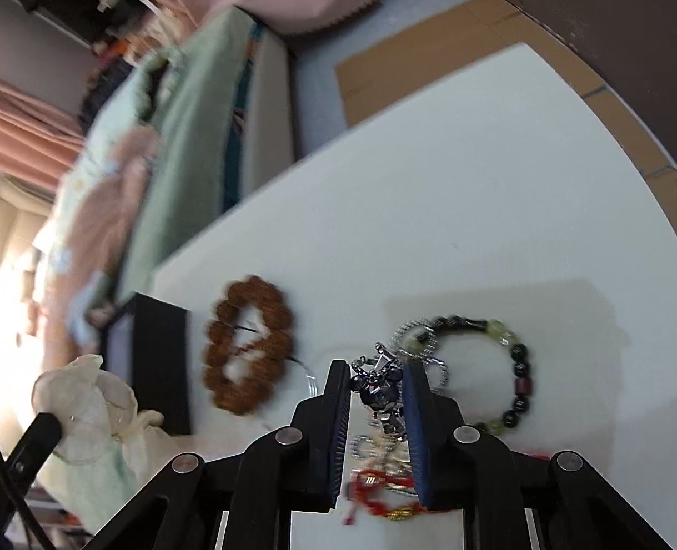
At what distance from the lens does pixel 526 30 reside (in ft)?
2.17

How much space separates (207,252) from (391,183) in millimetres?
186

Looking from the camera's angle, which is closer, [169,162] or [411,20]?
[169,162]

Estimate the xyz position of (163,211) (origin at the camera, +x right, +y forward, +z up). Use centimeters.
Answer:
(-25.7, 44.8, 9.3)

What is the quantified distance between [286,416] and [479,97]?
22.4cm

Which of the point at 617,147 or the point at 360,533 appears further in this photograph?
the point at 360,533

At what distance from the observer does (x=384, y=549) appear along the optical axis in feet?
0.42

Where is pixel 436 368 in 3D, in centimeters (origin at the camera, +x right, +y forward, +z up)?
(4.3, 14.3, -4.1)

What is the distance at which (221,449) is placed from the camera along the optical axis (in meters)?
0.21

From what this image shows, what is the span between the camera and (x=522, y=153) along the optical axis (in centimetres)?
14.8

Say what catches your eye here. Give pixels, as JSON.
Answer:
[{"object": "brown beaded bracelet", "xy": [249, 346]}, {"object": "silver chain", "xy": [419, 341]}, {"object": "red cord bracelet", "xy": [377, 496]}]

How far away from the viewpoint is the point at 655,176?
1.317 feet

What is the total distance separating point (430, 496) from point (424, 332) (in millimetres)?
98

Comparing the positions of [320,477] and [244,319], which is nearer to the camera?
[320,477]

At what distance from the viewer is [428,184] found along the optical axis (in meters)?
0.18

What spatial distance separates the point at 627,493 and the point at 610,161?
0.15 meters

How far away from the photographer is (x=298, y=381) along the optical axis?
19.2 centimetres

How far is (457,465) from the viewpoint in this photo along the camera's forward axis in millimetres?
65
